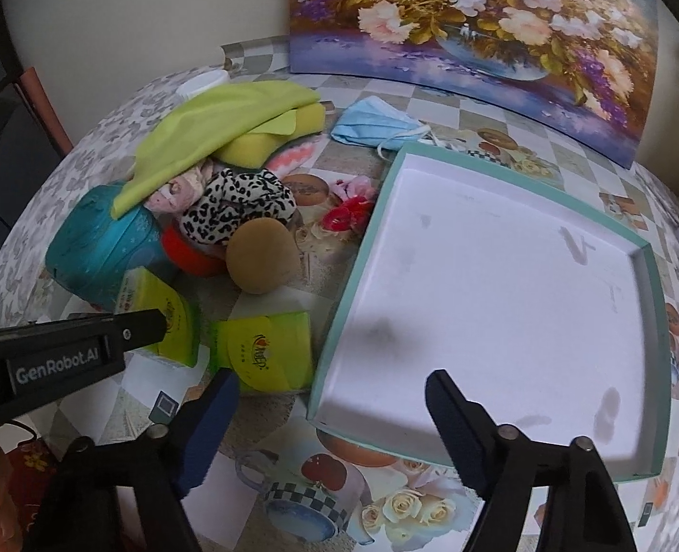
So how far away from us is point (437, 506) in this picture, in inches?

About 4.9 in

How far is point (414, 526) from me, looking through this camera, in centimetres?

About 12.0 cm

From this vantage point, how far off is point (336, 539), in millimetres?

About 119 mm

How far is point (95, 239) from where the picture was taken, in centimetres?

About 13.1 cm

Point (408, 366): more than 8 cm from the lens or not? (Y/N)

Y

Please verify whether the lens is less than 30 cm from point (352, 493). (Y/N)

Y

